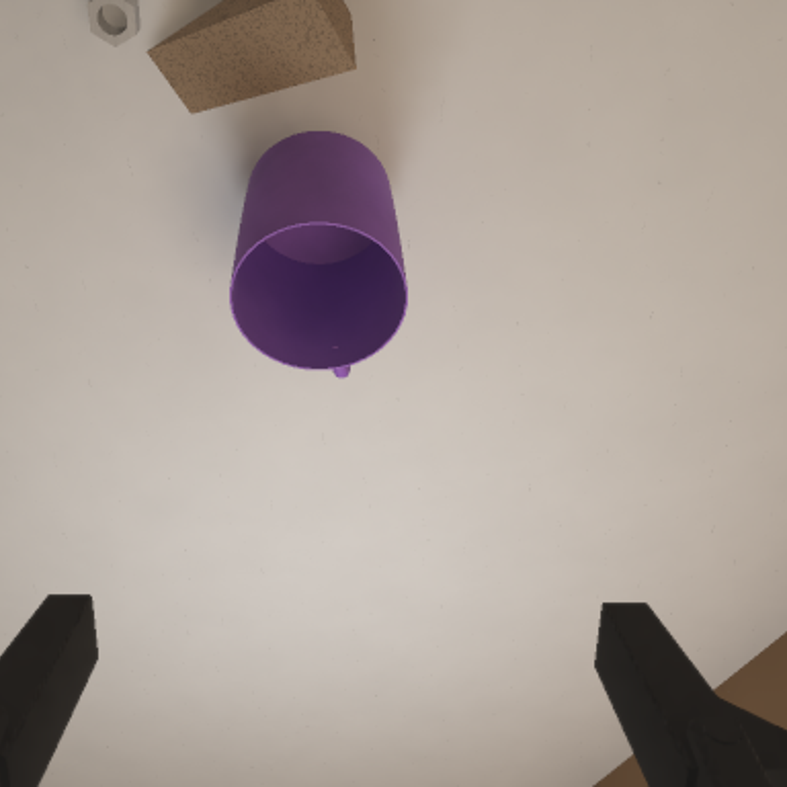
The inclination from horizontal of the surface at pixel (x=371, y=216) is 90 degrees.
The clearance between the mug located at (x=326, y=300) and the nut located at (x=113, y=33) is 4 inches.
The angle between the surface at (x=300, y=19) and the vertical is 53 degrees.
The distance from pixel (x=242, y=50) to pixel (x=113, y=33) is 3 inches.
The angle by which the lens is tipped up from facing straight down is 41 degrees.
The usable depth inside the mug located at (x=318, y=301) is 4 inches.
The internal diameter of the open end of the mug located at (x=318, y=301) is 4 inches.
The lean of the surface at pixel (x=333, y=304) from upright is 1 degree.
